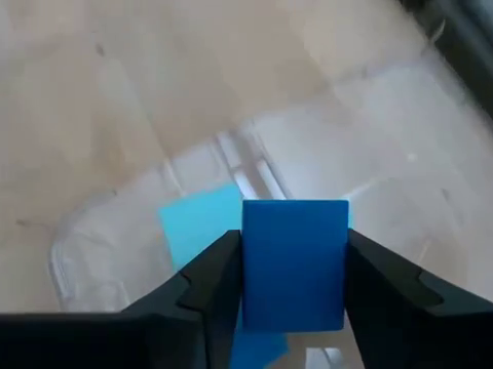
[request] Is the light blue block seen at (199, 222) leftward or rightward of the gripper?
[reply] Going by the photo, left.
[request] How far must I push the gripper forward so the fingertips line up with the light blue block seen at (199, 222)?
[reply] 3.2 centimetres ahead.
